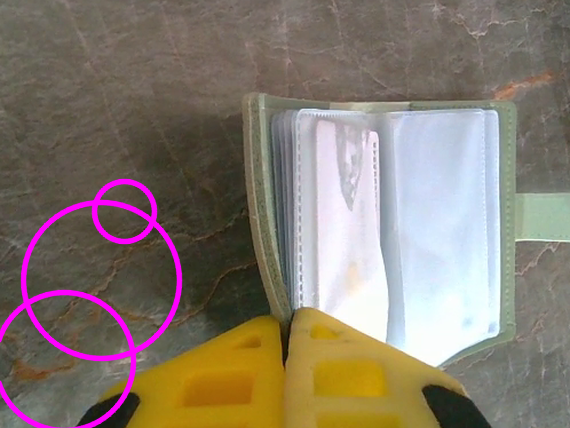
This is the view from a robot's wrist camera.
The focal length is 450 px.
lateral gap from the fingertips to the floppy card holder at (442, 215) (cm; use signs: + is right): 5.5
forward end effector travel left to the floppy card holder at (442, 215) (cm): 7.4
